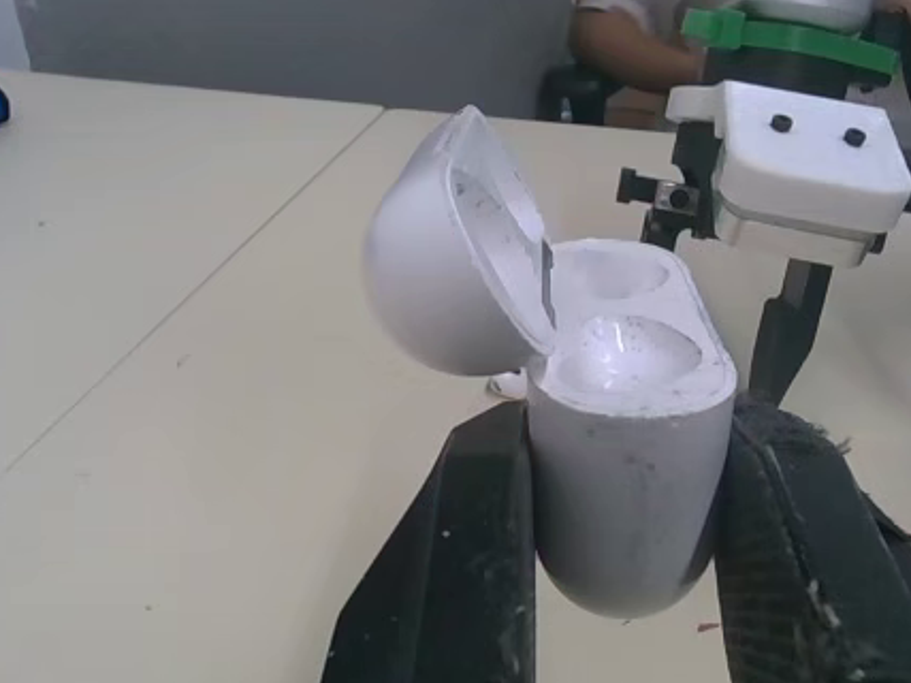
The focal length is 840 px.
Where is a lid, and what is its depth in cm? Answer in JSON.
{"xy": [455, 252], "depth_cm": 7.7}
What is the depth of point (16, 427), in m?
0.273
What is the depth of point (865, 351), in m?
0.363
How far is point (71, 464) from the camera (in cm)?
26.0
